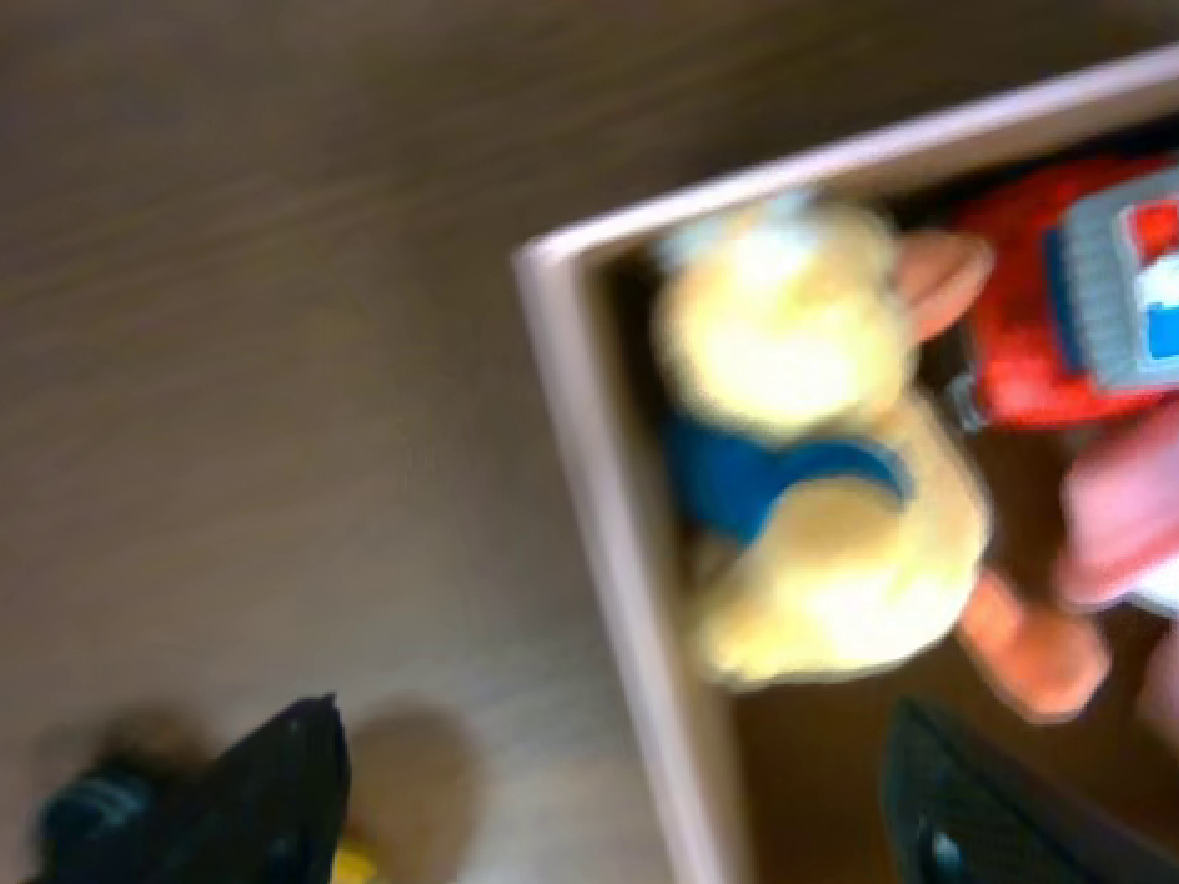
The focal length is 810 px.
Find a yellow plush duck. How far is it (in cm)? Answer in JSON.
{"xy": [825, 478], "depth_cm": 15.0}
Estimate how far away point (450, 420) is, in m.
0.257
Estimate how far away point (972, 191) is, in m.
0.196
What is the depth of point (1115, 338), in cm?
15.8
